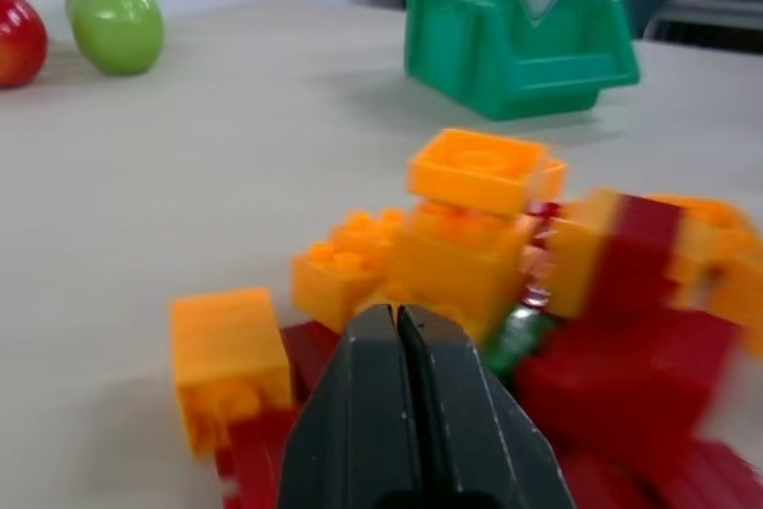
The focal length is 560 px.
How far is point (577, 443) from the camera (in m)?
0.143
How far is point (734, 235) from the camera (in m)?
0.219
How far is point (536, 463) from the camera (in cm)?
6.3
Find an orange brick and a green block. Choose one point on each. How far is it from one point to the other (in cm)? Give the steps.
Orange brick: at (232, 371), depth ≈ 15.1 cm
Green block: at (507, 60), depth ≈ 39.0 cm
Offset across the image ≈ 23.1 cm
Depth offset = 39.0 - 15.1 = 23.9 cm
Distance = sqrt(offset across the image^2 + depth offset^2) = sqrt(23.1^2 + 23.9^2) = 33.2 cm
